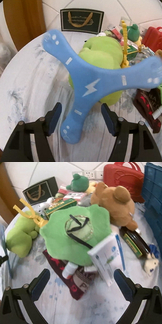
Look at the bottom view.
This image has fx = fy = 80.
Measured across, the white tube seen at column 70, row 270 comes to 2.4 cm.
